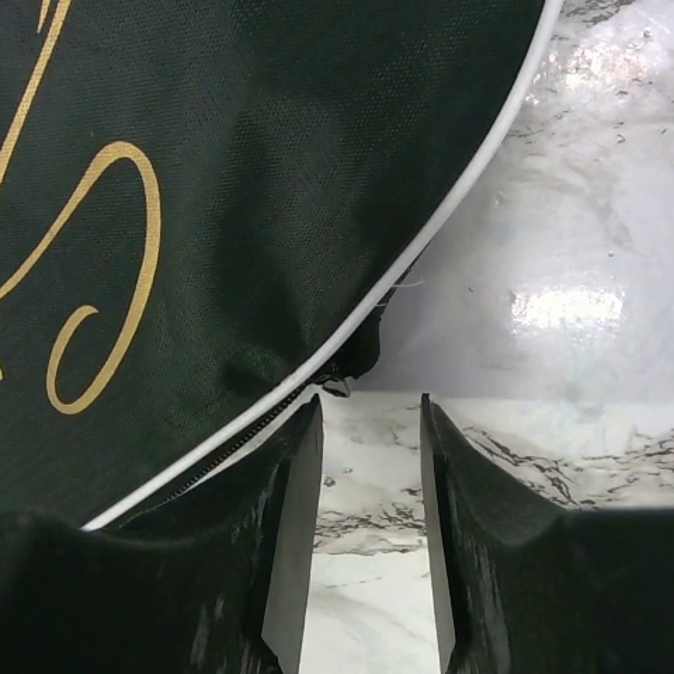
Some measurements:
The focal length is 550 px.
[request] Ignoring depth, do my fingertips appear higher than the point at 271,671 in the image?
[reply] Yes.
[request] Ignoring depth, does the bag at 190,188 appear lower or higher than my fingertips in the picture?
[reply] Higher.
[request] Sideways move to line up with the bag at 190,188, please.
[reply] 0.037 metres left.
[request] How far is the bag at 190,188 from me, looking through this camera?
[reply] 0.118 metres.
